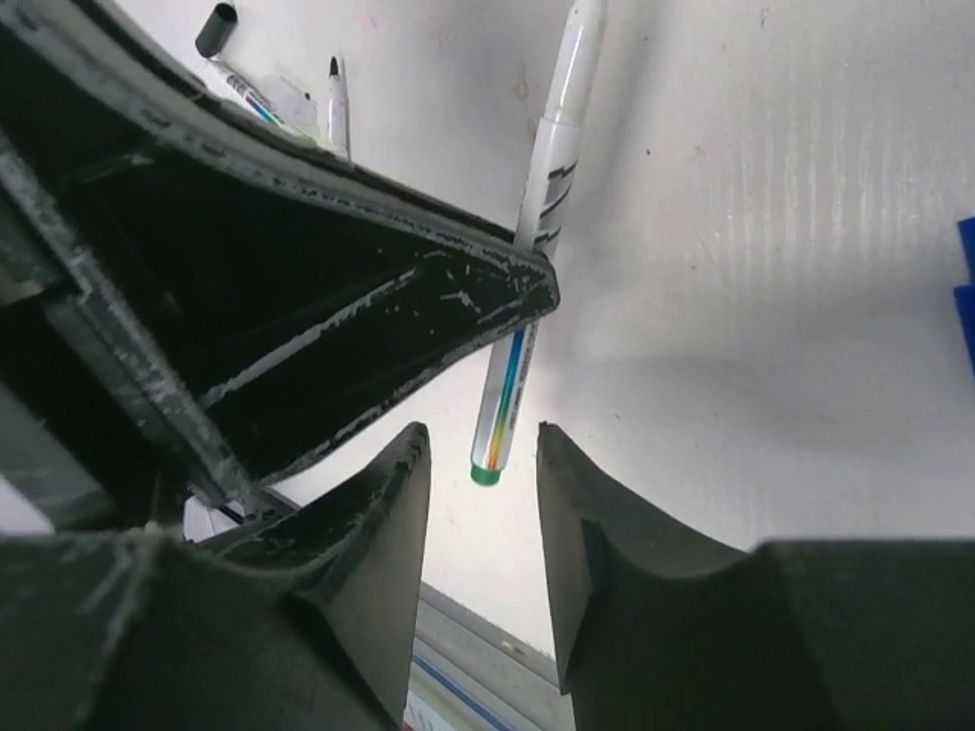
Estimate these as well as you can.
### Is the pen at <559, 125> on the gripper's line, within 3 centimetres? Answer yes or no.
no

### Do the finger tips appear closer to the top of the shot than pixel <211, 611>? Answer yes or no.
Yes.

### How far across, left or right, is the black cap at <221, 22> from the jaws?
The arm's lateral step to align the jaws with the black cap at <221, 22> is 14.1 centimetres left.

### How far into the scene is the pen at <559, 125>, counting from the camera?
The depth at the pen at <559, 125> is 12.4 centimetres.

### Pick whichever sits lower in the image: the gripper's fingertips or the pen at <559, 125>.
The gripper's fingertips are lower in the image.

